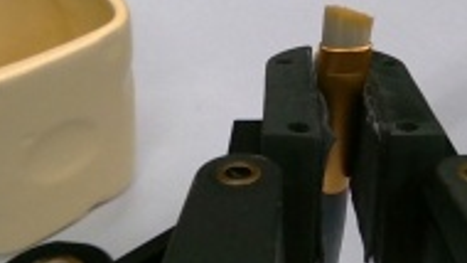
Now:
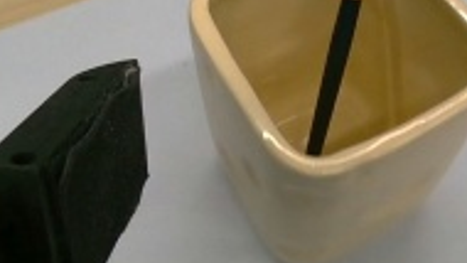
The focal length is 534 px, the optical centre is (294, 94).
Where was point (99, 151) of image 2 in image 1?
on the gripper
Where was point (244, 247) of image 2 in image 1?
out of view
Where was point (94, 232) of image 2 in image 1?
on the gripper
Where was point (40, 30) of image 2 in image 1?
out of view
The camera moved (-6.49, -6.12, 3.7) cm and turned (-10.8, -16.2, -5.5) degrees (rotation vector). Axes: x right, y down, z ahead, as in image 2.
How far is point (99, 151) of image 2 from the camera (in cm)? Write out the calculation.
Same point in image 1: it moves with the camera, so can't triangulate
Depth ≈ 8.0 cm
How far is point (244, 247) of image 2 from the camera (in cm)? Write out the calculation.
Same point in image 1: out of view, so can't triangulate
Depth ≈ 24.2 cm
